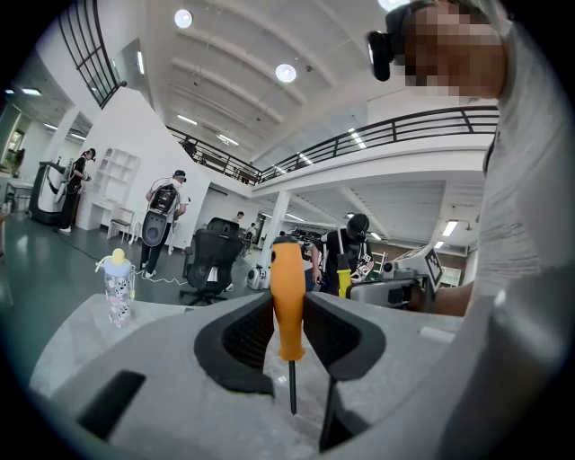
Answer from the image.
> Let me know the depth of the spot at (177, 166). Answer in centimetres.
269.9 cm
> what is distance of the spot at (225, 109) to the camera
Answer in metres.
4.578 m
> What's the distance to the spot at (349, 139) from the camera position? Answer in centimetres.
252.0 cm
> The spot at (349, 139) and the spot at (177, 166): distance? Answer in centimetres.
417.4 cm
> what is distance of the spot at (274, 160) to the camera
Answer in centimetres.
686.9 cm
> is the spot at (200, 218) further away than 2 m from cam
yes
